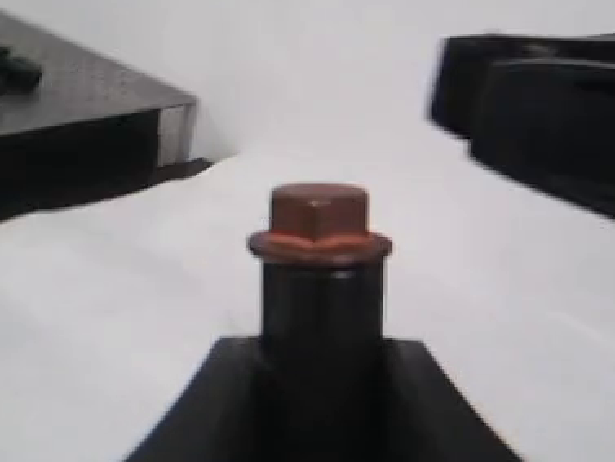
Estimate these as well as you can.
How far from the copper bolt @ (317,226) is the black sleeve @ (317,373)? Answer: 19 millimetres
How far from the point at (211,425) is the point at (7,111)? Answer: 633 millimetres
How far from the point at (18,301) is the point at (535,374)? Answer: 356 millimetres
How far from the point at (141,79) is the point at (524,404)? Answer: 499 millimetres
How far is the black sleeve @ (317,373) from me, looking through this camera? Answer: 108 millimetres
